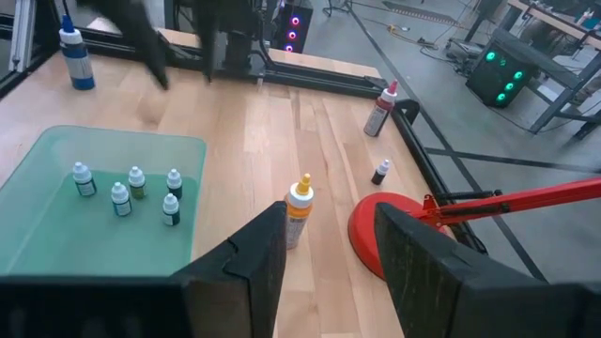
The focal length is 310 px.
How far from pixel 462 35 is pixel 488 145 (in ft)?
9.656

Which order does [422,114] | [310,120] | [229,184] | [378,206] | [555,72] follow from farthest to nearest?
[555,72] → [422,114] → [310,120] → [229,184] → [378,206]

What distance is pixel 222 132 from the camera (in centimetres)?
53.5

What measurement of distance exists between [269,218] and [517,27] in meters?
4.650

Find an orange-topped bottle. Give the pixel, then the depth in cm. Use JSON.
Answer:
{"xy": [300, 211], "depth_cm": 34.6}

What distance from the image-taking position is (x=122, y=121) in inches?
19.59

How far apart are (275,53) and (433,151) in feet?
6.440

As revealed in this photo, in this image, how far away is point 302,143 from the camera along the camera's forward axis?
1.870 ft

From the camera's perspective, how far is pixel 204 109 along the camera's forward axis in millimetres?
575

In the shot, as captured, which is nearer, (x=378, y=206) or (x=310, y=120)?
(x=378, y=206)

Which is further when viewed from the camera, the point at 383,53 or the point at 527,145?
the point at 383,53

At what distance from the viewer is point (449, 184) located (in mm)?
2150

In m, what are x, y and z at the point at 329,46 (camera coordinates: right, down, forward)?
(0.348, -1.434, 3.576)

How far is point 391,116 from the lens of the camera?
72.2cm

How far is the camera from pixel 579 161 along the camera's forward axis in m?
2.883

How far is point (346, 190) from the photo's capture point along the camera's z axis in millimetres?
506

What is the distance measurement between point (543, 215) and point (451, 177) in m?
0.660

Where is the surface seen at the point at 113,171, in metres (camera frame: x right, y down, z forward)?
(-0.257, 0.004, 0.418)
